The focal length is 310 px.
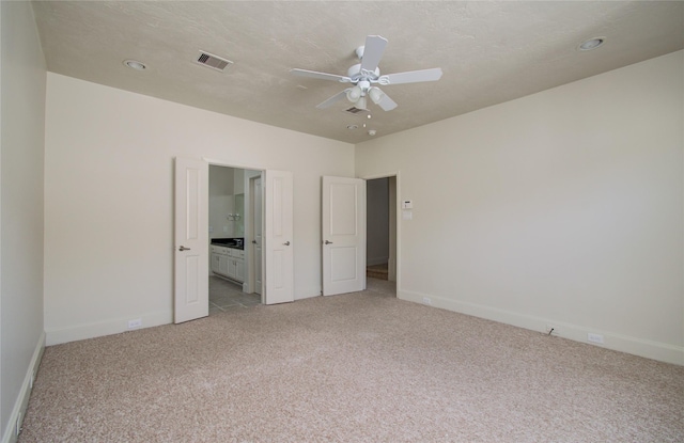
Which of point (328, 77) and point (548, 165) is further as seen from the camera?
point (548, 165)

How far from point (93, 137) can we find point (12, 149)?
1834mm

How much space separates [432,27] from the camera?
8.04 ft

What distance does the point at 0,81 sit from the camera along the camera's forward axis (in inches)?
62.2

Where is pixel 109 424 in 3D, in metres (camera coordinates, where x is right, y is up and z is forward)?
(-1.48, -1.29, 2.00)

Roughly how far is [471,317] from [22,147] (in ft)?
15.9

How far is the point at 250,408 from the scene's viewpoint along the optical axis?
85.7 inches

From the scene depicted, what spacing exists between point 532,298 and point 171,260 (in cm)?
449

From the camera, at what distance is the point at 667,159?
2902 millimetres

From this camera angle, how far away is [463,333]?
3645mm

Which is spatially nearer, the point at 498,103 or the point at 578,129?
the point at 578,129

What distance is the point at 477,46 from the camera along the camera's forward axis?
2713mm

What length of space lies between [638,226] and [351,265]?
3906 millimetres

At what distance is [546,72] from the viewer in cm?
319

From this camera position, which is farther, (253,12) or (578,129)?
(578,129)

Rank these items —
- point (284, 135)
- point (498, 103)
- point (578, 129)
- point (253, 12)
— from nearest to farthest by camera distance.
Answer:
point (253, 12), point (578, 129), point (498, 103), point (284, 135)

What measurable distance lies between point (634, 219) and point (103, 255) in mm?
5568

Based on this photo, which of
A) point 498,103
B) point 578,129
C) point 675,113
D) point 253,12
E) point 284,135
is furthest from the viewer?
point 284,135

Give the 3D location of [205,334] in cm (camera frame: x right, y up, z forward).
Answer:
(-155, -129, 358)

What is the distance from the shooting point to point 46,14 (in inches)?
91.7

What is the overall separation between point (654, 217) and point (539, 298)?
1.36m

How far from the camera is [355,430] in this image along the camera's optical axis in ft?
6.39

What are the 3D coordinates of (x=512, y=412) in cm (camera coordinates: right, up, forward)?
(116, -130, 214)
